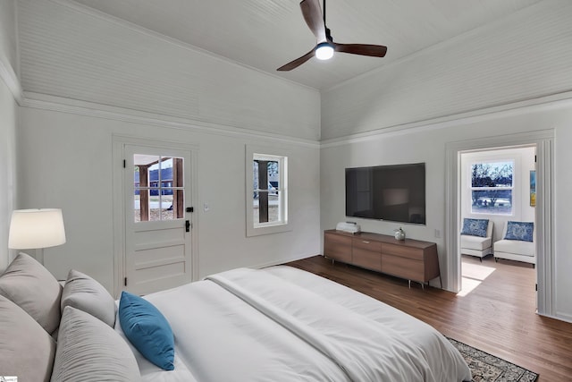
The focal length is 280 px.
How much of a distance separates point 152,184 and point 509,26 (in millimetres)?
4794

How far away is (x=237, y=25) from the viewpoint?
343cm

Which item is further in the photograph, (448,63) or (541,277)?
(448,63)

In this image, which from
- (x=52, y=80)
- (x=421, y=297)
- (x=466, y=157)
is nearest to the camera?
(x=52, y=80)

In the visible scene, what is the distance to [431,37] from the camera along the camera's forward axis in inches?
145

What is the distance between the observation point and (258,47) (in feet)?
13.0

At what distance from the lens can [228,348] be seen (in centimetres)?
136

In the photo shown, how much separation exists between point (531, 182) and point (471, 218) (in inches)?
48.7

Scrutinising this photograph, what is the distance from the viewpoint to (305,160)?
17.9ft

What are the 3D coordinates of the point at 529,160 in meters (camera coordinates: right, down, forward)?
(4.64, -0.58, 5.30)

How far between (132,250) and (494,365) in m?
3.89

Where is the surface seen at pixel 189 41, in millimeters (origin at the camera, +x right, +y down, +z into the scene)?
(-1324, -2057, 3832)

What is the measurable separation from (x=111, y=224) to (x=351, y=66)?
13.7 feet

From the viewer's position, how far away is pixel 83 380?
86cm

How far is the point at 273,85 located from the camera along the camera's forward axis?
4.93 m

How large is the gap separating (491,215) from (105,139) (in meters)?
7.00

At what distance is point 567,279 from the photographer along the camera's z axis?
2.92 meters

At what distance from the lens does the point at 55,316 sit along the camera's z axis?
1450 millimetres

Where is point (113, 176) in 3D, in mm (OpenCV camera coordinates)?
(-2088, -174, 3375)

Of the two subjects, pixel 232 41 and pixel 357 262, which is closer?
pixel 232 41

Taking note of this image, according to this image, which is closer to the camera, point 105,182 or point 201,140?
point 105,182

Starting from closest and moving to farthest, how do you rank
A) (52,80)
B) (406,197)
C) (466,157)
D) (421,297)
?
1. (52,80)
2. (421,297)
3. (406,197)
4. (466,157)

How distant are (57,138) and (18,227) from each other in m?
1.35
